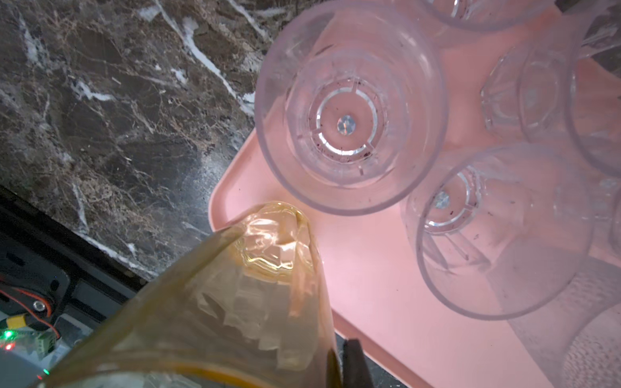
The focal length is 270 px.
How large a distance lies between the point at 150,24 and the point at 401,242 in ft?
0.793

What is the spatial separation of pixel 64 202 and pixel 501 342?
0.398 metres

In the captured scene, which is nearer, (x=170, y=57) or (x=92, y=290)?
(x=170, y=57)

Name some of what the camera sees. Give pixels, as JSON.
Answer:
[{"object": "clear glass", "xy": [351, 107]}]

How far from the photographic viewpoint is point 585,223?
0.113 meters

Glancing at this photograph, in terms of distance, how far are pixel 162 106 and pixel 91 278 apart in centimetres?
16.0

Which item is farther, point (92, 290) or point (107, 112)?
point (92, 290)

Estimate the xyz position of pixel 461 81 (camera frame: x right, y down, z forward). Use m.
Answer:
(0.110, -0.076, 0.186)

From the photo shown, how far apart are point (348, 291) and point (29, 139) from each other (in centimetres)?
28.0

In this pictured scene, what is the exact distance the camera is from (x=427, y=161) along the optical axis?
0.381 feet

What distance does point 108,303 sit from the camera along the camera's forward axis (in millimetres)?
259

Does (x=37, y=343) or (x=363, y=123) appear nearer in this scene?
(x=363, y=123)

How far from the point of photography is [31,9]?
21.3 cm

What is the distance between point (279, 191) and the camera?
8.55 inches

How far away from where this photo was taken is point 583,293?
121mm

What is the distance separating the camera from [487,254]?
169 millimetres

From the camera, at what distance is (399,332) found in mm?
234

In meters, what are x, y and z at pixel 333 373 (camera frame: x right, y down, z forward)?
(0.007, 0.049, 0.077)
